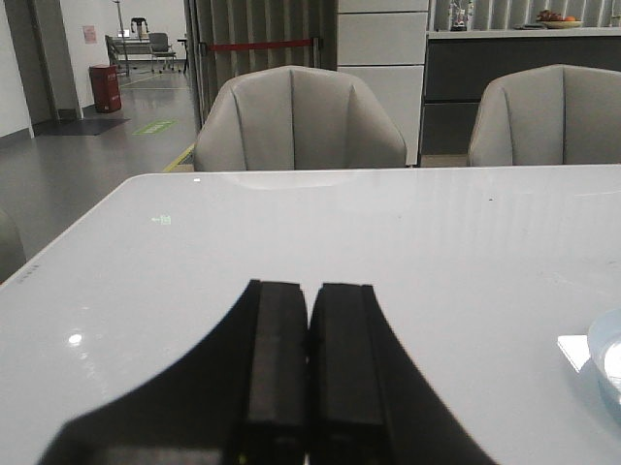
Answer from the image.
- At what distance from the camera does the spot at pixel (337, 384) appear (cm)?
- 7.9 cm
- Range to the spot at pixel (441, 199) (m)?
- 0.760 m
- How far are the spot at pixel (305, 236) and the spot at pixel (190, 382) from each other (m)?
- 0.564 m
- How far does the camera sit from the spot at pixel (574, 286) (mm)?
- 498 mm
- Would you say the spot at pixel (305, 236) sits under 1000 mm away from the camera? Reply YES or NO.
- YES
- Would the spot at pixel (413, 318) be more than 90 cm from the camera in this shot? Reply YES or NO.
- NO
